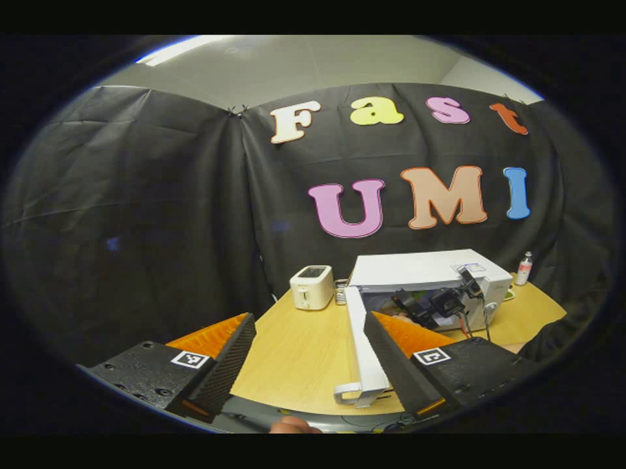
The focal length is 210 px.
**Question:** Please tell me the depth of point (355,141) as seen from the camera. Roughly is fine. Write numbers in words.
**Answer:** seventy-eight centimetres

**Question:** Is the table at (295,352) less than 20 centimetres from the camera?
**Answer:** no

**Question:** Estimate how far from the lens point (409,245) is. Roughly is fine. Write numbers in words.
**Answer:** eighty-one centimetres

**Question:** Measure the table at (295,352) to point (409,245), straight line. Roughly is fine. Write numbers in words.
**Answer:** sixty-four centimetres

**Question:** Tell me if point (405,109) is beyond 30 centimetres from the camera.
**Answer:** yes

